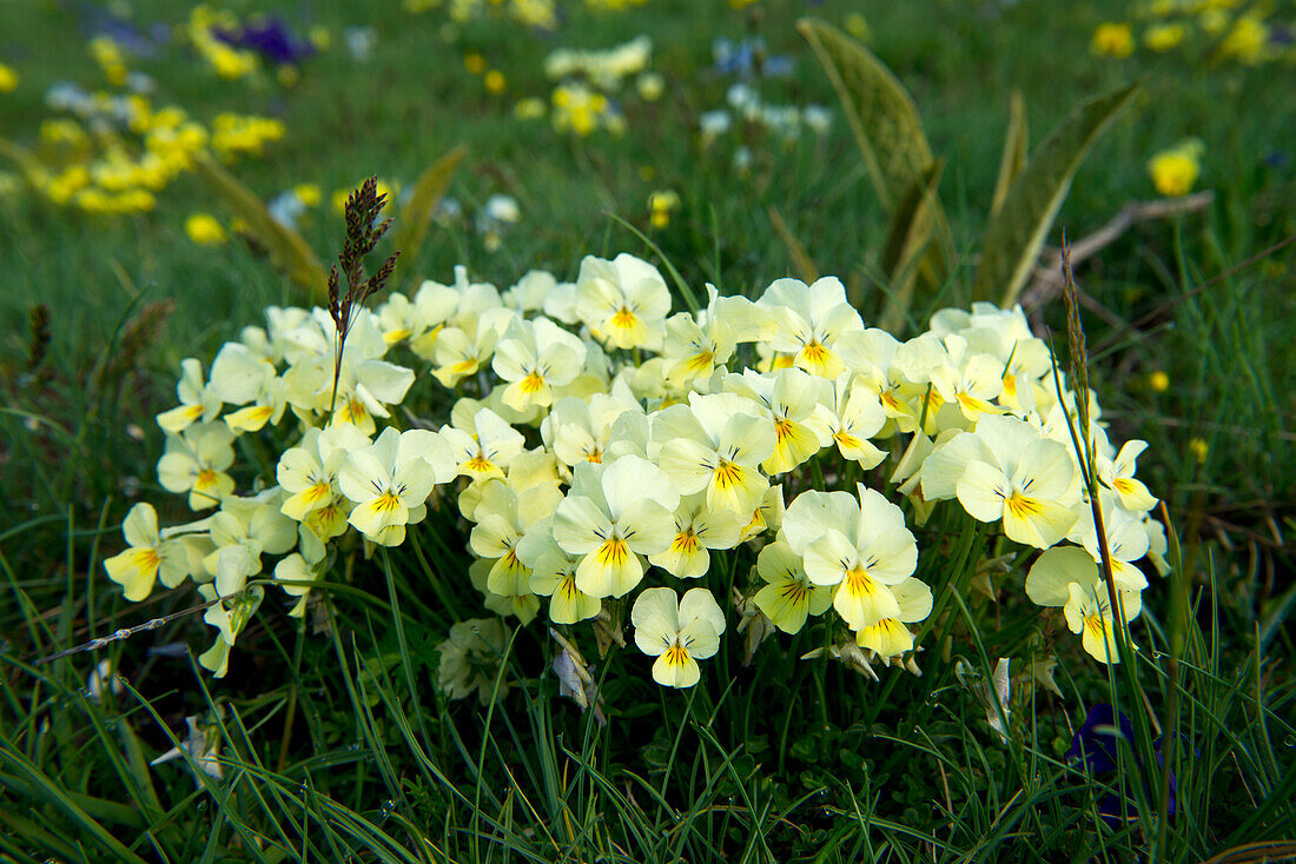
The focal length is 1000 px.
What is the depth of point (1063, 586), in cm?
18.1
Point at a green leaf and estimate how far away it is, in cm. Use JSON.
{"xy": [883, 134], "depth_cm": 30.7}
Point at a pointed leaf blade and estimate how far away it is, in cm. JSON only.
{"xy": [1039, 197], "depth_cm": 28.2}
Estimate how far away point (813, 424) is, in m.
0.179
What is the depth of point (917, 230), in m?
0.309
